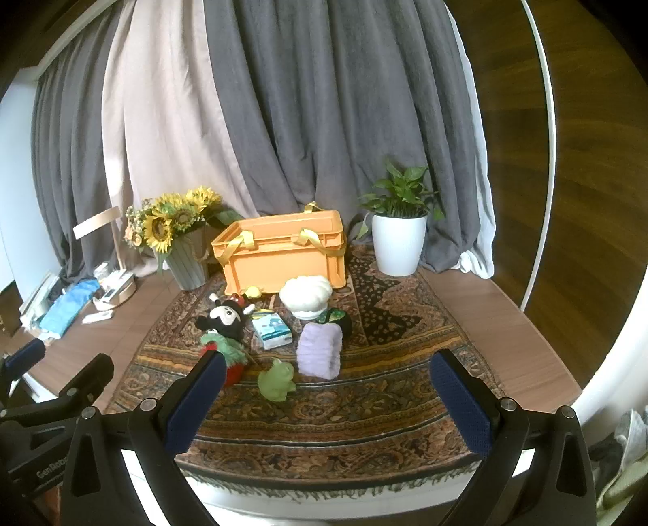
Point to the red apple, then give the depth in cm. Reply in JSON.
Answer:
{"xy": [233, 372], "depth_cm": 34.0}

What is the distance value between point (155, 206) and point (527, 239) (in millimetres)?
865

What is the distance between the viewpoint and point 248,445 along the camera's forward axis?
0.855ft

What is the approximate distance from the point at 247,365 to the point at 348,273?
0.360 metres

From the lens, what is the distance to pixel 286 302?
0.484 metres

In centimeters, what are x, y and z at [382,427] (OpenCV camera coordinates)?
(7.2, 19.3, 27.7)

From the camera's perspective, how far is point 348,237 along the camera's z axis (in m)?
0.748

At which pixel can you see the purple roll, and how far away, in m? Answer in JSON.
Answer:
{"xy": [320, 350], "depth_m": 0.345}

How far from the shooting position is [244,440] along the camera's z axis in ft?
0.874

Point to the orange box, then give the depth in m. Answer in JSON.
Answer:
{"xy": [284, 259], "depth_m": 0.545}

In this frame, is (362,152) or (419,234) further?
(362,152)

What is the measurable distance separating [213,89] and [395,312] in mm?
820

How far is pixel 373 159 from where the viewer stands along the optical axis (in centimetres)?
62.5

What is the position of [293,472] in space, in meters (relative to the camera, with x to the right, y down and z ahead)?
(-0.040, 0.232, 0.229)

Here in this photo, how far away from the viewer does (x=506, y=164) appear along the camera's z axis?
1.399 ft

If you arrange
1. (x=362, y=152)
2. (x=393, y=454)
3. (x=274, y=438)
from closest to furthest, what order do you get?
(x=393, y=454)
(x=274, y=438)
(x=362, y=152)

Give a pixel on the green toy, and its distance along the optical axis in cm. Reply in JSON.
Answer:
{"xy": [278, 380], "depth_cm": 32.7}

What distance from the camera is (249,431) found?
28.0 centimetres

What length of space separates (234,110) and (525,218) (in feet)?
2.587

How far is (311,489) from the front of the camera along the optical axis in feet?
0.684

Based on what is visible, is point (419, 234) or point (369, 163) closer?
point (419, 234)
